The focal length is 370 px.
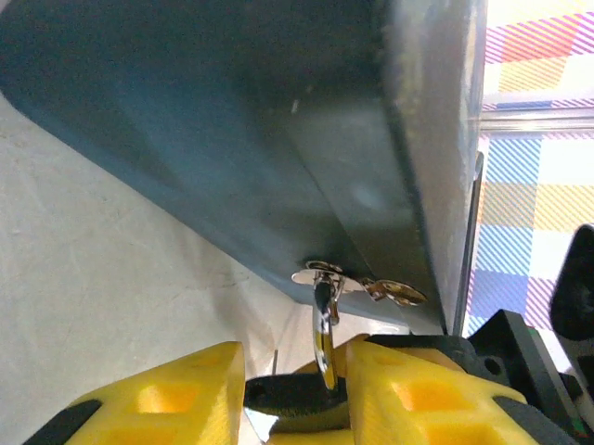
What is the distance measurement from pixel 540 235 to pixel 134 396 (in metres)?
0.765

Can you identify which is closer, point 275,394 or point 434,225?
point 434,225

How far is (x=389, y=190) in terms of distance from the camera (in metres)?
0.057

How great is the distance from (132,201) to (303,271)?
0.054m

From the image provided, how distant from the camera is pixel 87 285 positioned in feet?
0.288

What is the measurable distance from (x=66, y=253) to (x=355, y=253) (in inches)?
2.63

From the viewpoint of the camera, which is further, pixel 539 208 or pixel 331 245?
pixel 539 208

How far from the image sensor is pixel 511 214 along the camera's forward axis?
687 millimetres

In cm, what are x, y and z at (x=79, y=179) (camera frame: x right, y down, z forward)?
(-4.9, -1.0, 8.3)

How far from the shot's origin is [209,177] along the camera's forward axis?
2.90 inches

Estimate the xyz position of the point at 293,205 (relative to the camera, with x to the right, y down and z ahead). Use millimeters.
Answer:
(0, -4, 74)

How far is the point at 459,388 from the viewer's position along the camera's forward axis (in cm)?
6.6

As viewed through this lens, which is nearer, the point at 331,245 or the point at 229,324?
the point at 331,245

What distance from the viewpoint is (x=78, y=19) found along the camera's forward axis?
0.161 feet

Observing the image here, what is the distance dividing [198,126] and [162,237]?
2.29 inches

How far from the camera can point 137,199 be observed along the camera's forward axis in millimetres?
98

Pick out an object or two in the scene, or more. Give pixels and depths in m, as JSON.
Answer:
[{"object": "key", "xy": [323, 334], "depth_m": 0.100}, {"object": "counter", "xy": [93, 278], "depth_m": 0.089}]

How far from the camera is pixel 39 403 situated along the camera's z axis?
0.264 ft
